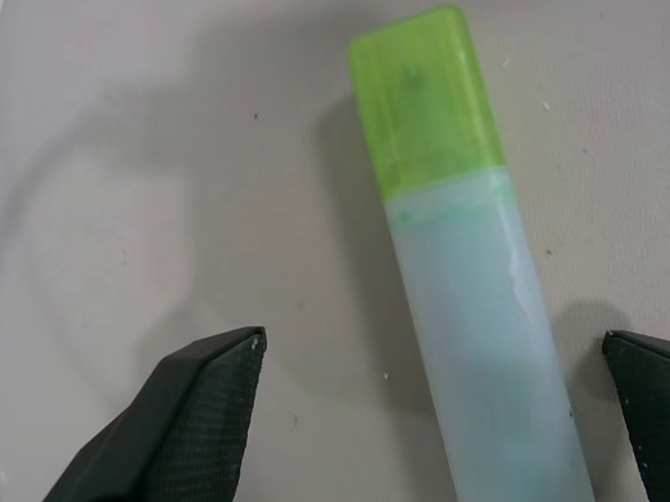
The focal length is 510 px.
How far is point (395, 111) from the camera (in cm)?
9.6
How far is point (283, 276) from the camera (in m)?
0.121
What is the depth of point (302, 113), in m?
0.122
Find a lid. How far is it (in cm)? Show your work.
Pixel: (421, 96)
Edge pixels: (361, 117), (482, 83)
Size in the image = √((482 - 361)² + (117 - 83)²) = 126 px
Actual size ≈ 2.4 cm
Distance from the camera = focal length · actual size / size in the image = 510 · 2.4 / 126 = 9.7 cm
